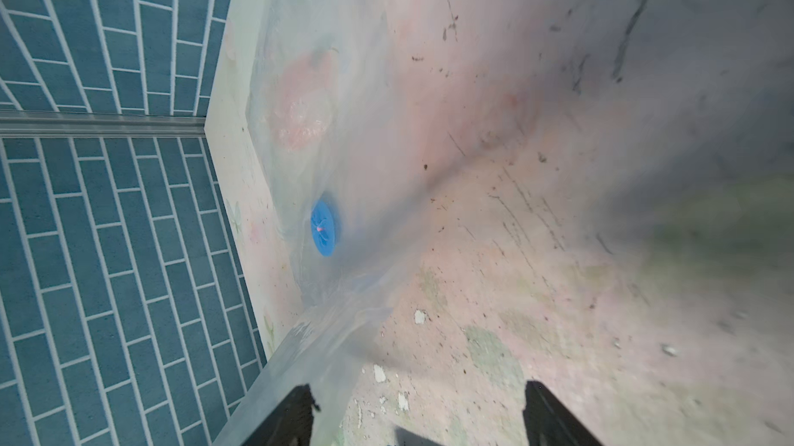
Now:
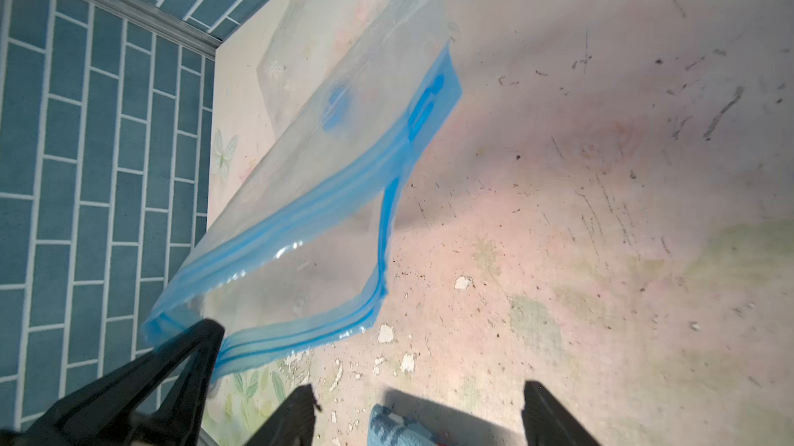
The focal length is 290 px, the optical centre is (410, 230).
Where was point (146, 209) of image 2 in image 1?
[197, 288]
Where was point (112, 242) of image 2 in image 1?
[181, 323]
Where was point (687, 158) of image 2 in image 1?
[599, 115]
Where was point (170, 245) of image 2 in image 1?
[226, 310]
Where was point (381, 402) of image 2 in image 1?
[395, 440]
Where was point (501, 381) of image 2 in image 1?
[482, 421]
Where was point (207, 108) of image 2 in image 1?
[216, 182]
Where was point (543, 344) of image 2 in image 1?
[507, 380]
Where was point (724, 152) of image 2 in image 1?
[646, 92]
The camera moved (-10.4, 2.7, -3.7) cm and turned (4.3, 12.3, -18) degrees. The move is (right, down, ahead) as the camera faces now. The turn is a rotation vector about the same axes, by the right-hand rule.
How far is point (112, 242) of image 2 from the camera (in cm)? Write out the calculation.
In image 1: (181, 323)
Lens distortion: small
Without the rotation = (181, 323) rotated by (-4.3, -12.3, 18) degrees = (22, 265)
Shift in x = 22 - 112 = -90 px
Pixels from centre = 22 - 410 = -388 px
Depth = (focal length · move right - pixels from centre · move ahead) / shift = (290 · (-10.4) - (-388) · (-3.7)) / (-90) = (-3016 - 1435.6) / (-90) = -4451.6 / (-90) = 49.5 cm
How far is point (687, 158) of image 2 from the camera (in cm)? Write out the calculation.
In image 1: (599, 115)
Lens distortion: small
Without the rotation = (599, 115) rotated by (-4.3, -12.3, 18) degrees = (537, 197)
Shift in x = 537 - 687 = -150 px
Pixels from centre = 537 - 410 = 127 px
Depth = (focal length · move right - pixels from centre · move ahead) / shift = (290 · (-10.4) - 127 · (-3.7)) / (-150) = (-3016 - (-469.9)) / (-150) = -2546.1 / (-150) = 17.0 cm
